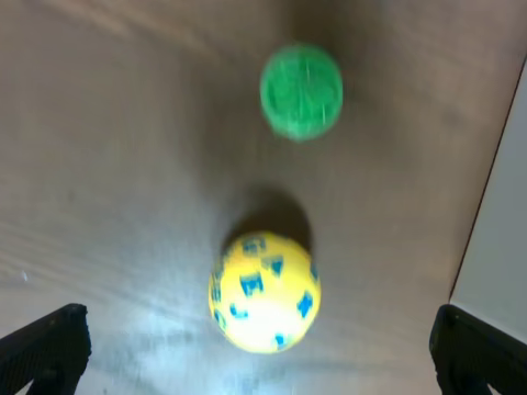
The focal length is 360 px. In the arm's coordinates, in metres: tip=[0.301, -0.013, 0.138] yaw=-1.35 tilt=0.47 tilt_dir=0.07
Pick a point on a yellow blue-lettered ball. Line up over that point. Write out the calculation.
Yellow blue-lettered ball: pixel (264, 283)
Spot straight below the gripper: (239, 262)
Error right in the image ≈ 0.012 m
Error up in the image ≈ -0.009 m
Image right, in the arm's axes = (cos(yaw), sin(yaw)) = (cos(-1.35), sin(-1.35)) = (0.219, -0.976)
Image up, in the arm's axes = (-sin(yaw), cos(yaw)) = (0.976, 0.219)
Move = error right * image right + error up * image up = 0.012 * (0.219, -0.976) + (-0.009) * (0.976, 0.219) = (-0.006, -0.014) m
Target = tip + move = (0.301, -0.013) + (-0.006, -0.014) = (0.295, -0.027) m
Length of the move = sqrt((-0.006)^2 + (-0.014)^2) = 0.015 m
Lined up already (within 0.02 m)? 0.015 < 0.02, so yes
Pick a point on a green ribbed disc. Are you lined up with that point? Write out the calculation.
Green ribbed disc: pixel (302, 81)
Spot straight below the gripper: (239, 262)
Error right in the image ≈ 0.038 m
Error up in the image ≈ 0.107 m
Image right, in the arm's axes = (cos(yaw), sin(yaw)) = (cos(-1.35), sin(-1.35)) = (0.219, -0.976)
Image up, in the arm's axes = (-sin(yaw), cos(yaw)) = (0.976, 0.219)
Move = error right * image right + error up * image up = 0.038 * (0.219, -0.976) + 0.107 * (0.976, 0.219) = (0.113, -0.014) m
Target = tip + move = (0.301, -0.013) + (0.113, -0.014) = (0.414, -0.027) m
Length of the move = sqrt(0.113^2 + (-0.014)^2) = 0.114 m
Lined up (within 0.02 m)? 0.114 >= 0.02, so no
